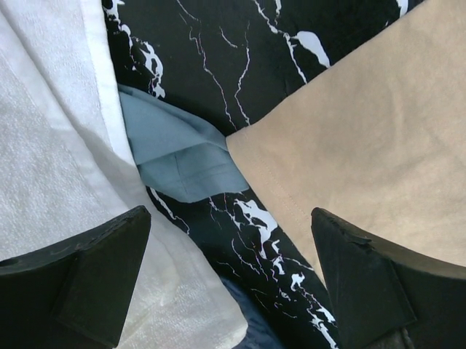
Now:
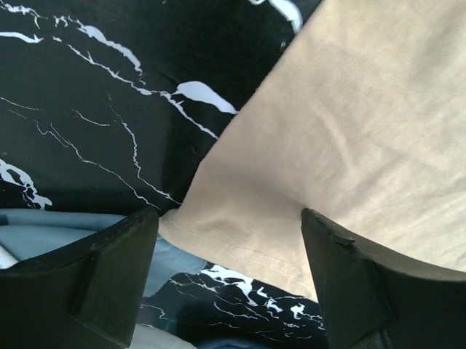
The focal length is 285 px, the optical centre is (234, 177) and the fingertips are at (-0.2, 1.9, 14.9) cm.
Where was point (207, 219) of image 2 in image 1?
[269, 146]
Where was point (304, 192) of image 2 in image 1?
[352, 154]
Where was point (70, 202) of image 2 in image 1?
[177, 99]
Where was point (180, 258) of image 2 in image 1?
[231, 173]
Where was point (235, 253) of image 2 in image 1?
[274, 188]
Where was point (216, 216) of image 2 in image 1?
[276, 148]
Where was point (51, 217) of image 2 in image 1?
[160, 103]
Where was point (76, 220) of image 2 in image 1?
[176, 111]
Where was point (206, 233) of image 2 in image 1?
[262, 157]
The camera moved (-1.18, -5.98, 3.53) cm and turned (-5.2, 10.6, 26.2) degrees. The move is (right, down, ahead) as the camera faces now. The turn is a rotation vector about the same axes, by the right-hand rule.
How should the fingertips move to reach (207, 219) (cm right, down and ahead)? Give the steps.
Same point in image 1: (269, 146)
Lens distortion: small
Corrected for the turn = (269, 146) rotated by (5.2, -10.6, -26.2) degrees = (195, 120)
Disparity in y = 120 − 219 = -99 px
Pixels from centre = 120 − 177 = -57 px
Depth = (focal length × move down − pixels from centre × move ahead) / disparity = (285 × (-5.98) − (-57) × 3.53) / (-99) = (-1704.3 − (-201.21)) / (-99) = -1503.09 / (-99) = 15.2 cm
Right of the camera = (x − centre x) × depth / focal length = (207 − 234) × 15.2 / 285 = -1.4 cm
Down from the camera = (y − centre y) × depth / focal length = (219 − 177) × 15.2 / 285 = 2.2 cm
From the fingertips = (right, down, depth) − fingertips = (-1.4, 2.2, 15.2) − (-0.2, 1.9, 14.9) = (-1.2, 0.3, 0.3) cm
Is that point where the fingertips would close? yes
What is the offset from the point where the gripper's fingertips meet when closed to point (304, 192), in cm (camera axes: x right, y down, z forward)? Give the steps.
Same point in image 1: (352, 154)
Lens distortion: small
Corrected for the turn = (352, 154) rotated by (5.2, -10.6, -26.2) degrees = (270, 94)
Disparity in y = 94 − 192 = -98 px
Pixels from centre = 94 − 177 = -83 px
Depth = (focal length × move down − pixels from centre × move ahead) / disparity = (285 × (-5.98) − (-83) × 3.53) / (-98) = (-1704.3 − (-292.99)) / (-98) = -1411.31 / (-98) = 14.4 cm
Right of the camera = (x − centre x) × depth / focal length = (304 − 234) × 14.4 / 285 = 3.5 cm
Down from the camera = (y − centre y) × depth / focal length = (192 − 177) × 14.4 / 285 = 0.8 cm
From the fingertips = (right, down, depth) − fingertips = (3.5, 0.8, 14.4) − (-0.2, 1.9, 14.9) = (3.7, -1.1, -0.5) cm
Is that point where the fingertips would close? maybe
